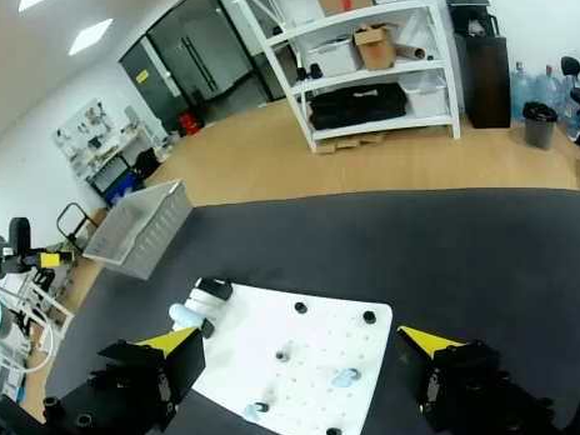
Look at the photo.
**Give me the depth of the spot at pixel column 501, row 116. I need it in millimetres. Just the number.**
1326

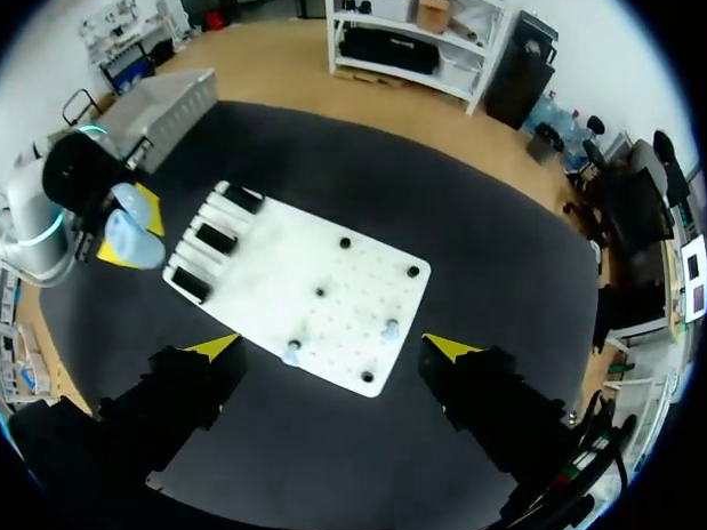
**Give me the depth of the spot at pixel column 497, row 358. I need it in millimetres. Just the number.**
71

